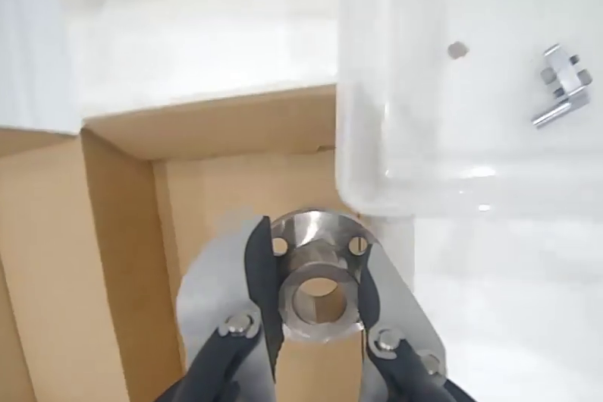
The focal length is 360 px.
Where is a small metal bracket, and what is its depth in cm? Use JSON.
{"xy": [570, 82], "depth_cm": 22.8}
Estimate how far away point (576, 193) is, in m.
0.25
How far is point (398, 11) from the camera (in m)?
0.26
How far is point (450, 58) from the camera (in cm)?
25.3
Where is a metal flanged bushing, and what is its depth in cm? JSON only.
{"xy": [320, 249], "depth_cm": 13.5}
